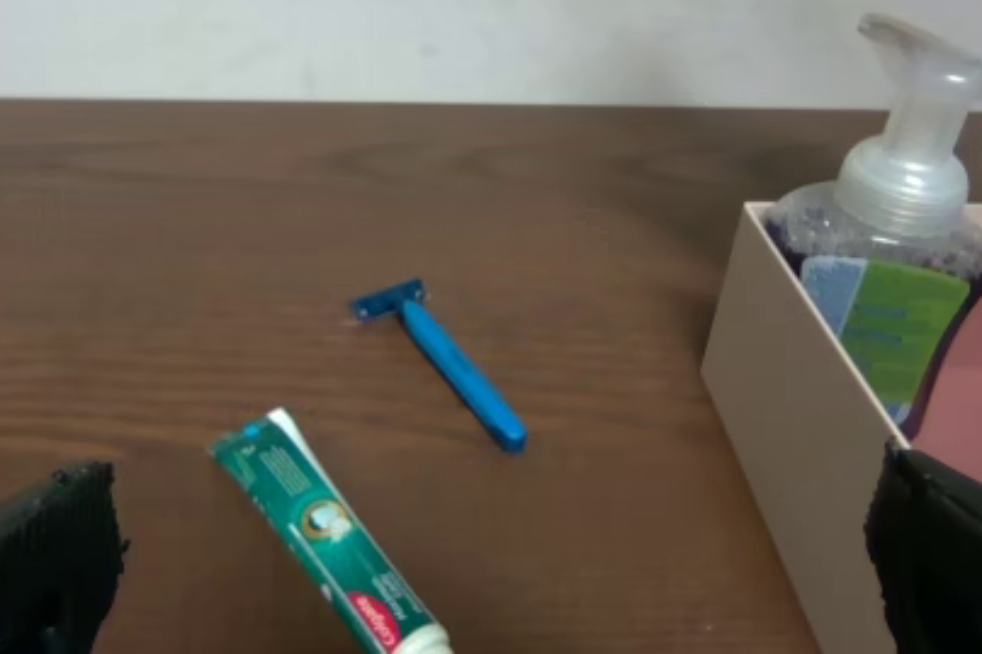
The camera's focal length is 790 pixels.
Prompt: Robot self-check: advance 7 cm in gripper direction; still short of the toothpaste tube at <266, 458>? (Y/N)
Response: Y

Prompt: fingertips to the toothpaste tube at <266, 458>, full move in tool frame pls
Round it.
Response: left: 3 in, down: 6 in, forward: 6 in

